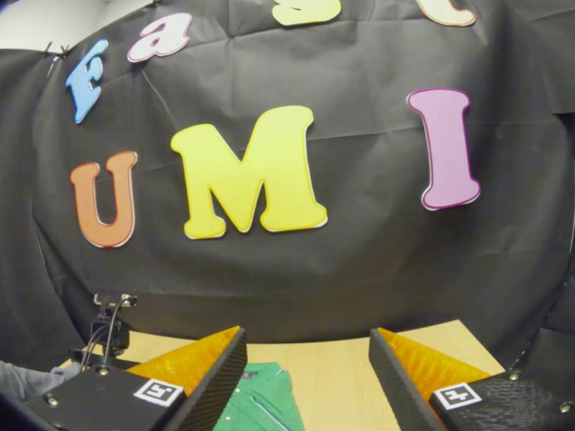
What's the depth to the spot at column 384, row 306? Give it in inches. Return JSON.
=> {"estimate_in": 23.3}
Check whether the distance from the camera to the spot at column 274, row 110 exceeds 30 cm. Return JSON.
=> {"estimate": true}
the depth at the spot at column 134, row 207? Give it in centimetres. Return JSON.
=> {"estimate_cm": 65.0}
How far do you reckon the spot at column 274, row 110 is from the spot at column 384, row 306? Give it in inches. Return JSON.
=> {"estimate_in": 23.3}
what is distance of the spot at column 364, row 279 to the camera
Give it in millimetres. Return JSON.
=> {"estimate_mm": 580}
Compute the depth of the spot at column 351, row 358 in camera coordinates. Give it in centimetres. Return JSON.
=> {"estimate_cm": 53.5}
